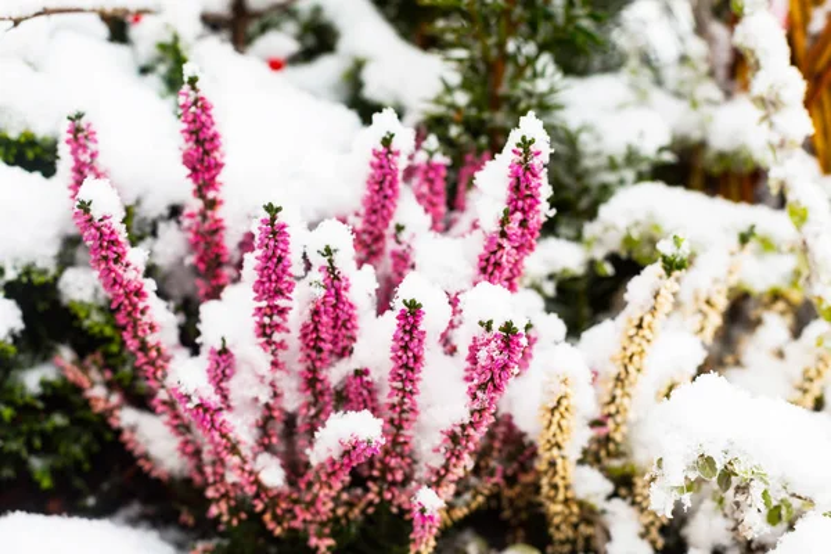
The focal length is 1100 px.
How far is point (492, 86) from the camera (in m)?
0.548
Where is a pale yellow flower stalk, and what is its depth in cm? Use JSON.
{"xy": [637, 351], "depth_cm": 40.7}
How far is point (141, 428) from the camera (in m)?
0.465
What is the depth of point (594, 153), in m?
0.571
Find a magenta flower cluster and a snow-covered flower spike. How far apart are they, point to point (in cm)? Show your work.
Magenta flower cluster: at (204, 187), depth ≈ 41.4 cm
Snow-covered flower spike: at (129, 301), depth ≈ 38.6 cm
Offset in the image plane ≈ 4.7 cm
Depth offset = 41.4 − 38.6 = 2.8 cm
Straight-line distance = √(offset in the image plane² + depth offset²) = √(4.7² + 2.8²) = 5.5 cm
